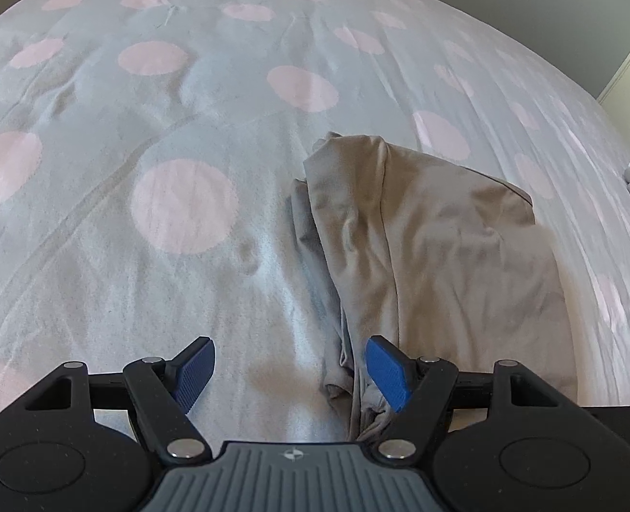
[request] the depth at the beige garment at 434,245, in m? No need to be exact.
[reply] Looks like 0.22 m.
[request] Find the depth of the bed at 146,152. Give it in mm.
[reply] Roughly 229 mm.
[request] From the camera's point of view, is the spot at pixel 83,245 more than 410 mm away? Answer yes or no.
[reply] No.
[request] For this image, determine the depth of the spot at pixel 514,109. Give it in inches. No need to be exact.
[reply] About 20 in from the camera.
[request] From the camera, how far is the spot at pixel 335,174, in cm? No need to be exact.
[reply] Somewhere near 21 cm.
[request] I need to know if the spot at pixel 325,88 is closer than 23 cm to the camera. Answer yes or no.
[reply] No.
